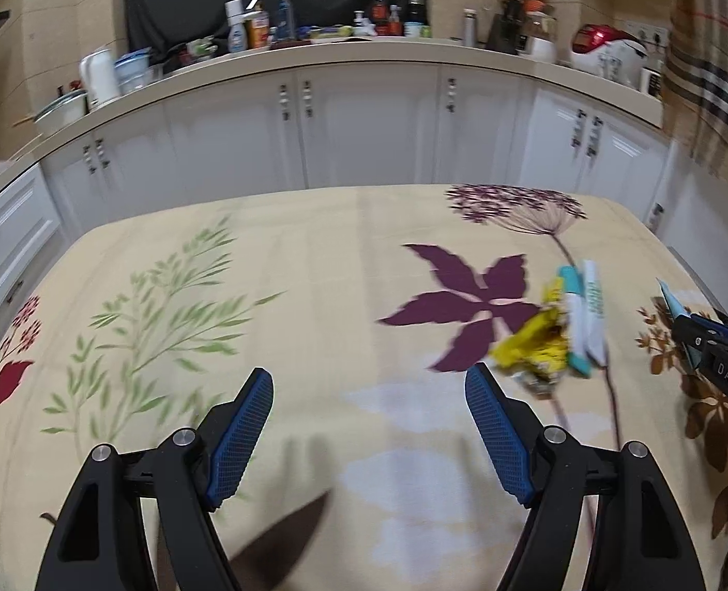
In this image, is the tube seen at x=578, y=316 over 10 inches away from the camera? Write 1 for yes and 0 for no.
0
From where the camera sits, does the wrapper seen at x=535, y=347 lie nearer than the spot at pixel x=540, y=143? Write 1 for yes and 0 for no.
1
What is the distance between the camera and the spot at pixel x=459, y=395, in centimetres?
15.4
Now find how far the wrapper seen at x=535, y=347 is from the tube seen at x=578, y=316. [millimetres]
45
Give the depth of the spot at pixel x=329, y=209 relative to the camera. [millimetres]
294
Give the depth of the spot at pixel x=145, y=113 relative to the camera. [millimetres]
723
